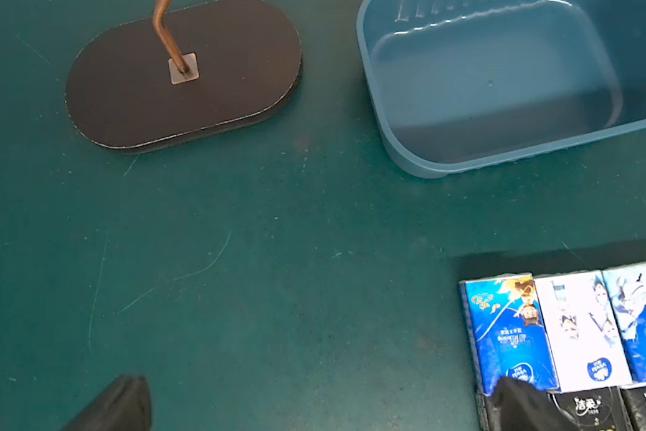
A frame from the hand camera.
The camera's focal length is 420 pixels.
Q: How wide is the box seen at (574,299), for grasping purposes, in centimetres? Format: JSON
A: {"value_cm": 5.0}
